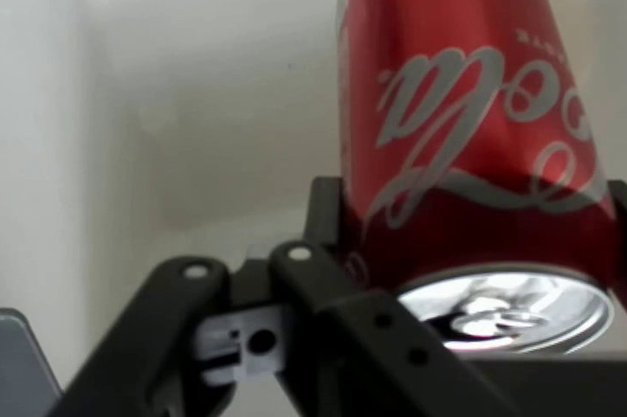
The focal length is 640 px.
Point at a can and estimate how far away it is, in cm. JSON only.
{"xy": [480, 219], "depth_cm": 12.8}
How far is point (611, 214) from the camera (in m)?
0.14
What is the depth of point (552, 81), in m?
0.15
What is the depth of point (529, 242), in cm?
12.7
